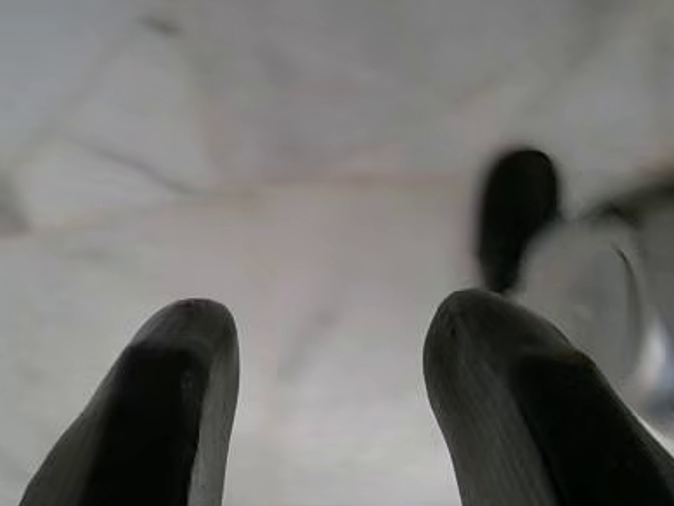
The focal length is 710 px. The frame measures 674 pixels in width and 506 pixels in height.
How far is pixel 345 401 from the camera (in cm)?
64.7

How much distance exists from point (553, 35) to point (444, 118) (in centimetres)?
11.0

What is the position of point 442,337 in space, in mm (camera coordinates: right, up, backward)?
(14, -12, -98)

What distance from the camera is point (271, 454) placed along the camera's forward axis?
65.5 cm

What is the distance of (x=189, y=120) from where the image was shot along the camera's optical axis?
62.2 cm

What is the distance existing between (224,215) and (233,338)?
1.778 feet

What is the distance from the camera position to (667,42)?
601mm

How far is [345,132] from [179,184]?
155 mm

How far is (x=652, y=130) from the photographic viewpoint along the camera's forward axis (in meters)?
0.61

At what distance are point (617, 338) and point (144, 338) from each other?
253 millimetres

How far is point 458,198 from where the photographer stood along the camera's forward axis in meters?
0.62

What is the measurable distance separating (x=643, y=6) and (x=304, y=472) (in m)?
0.49

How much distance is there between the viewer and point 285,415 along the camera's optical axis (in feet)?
2.13

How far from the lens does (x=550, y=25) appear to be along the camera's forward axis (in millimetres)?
602

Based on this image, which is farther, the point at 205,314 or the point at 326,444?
the point at 326,444

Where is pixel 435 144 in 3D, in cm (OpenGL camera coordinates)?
(8.4, 9.2, -61.7)

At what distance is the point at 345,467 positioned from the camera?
653mm

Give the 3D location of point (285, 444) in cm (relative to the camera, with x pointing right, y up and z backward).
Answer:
(-4.9, -17.9, -65.3)

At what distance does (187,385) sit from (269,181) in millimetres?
561
